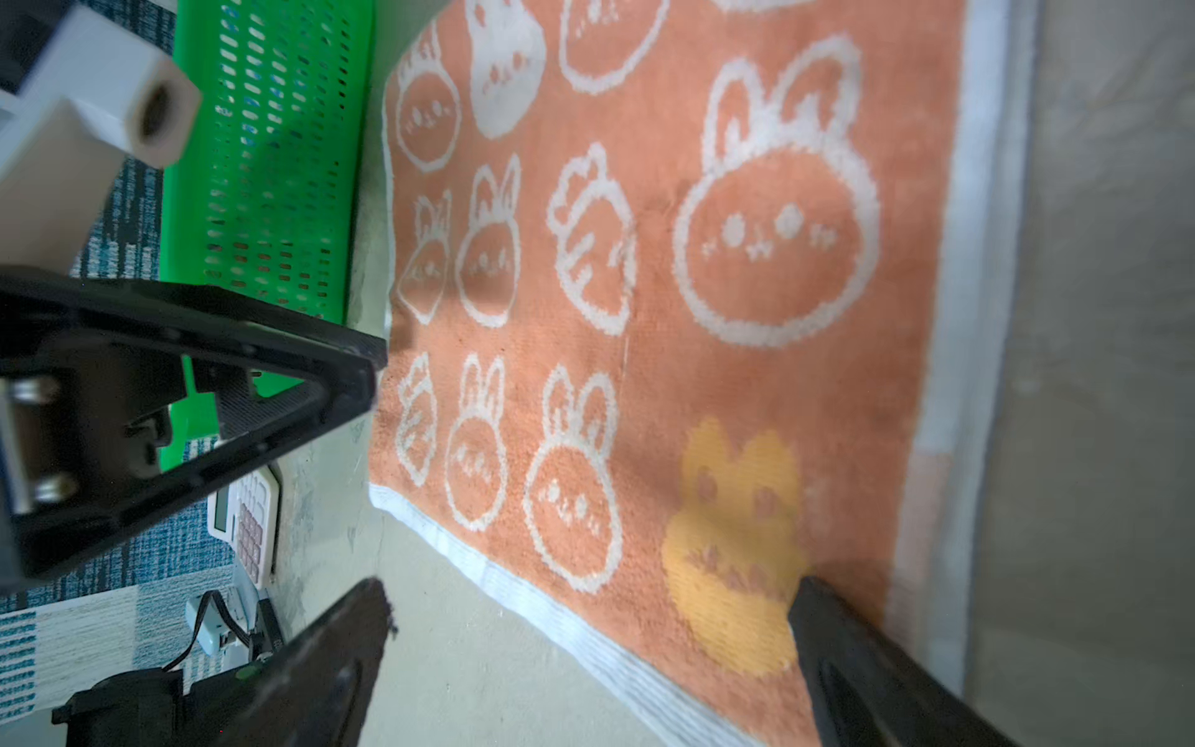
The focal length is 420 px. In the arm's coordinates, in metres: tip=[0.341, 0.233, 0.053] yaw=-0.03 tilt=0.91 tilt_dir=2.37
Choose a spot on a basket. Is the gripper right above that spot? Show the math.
Basket: at (276, 60)
Going straight down, the gripper lands at: (677, 562)
Gap right in the picture ~ -0.237 m
Gap up in the picture ~ 0.243 m
Picture right, in the arm's axes = (cos(yaw), sin(yaw)) = (cos(-0.03), sin(-0.03)) = (1.000, -0.030)
Picture up, in the arm's axes = (-sin(yaw), cos(yaw)) = (0.030, 1.000)
Move = gap right * picture right + gap up * picture up = -0.237 * (1.000, -0.030) + 0.243 * (0.030, 1.000) = (-0.230, 0.250) m
New position = tip + move = (0.341, 0.233) + (-0.230, 0.250) = (0.111, 0.483) m
Length of the move = sqrt((-0.230)**2 + 0.250**2) = 0.340 m
Lined up (within 0.02 m)? 0.340 >= 0.02, so no
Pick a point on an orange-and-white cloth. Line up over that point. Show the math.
Orange-and-white cloth: at (670, 175)
Going straight down, the gripper lands at: (677, 562)
Gap right in the picture ~ 0.003 m
Gap up in the picture ~ 0.107 m
Picture right, in the arm's axes = (cos(yaw), sin(yaw)) = (cos(-0.03), sin(-0.03)) = (1.000, -0.030)
Picture up, in the arm's axes = (-sin(yaw), cos(yaw)) = (0.030, 1.000)
Move = gap right * picture right + gap up * picture up = 0.003 * (1.000, -0.030) + 0.107 * (0.030, 1.000) = (0.006, 0.107) m
New position = tip + move = (0.341, 0.233) + (0.006, 0.107) = (0.347, 0.340) m
Length of the move = sqrt(0.006**2 + 0.107**2) = 0.107 m
Lined up to begin with (within 0.02 m)? 0.107 >= 0.02, so no
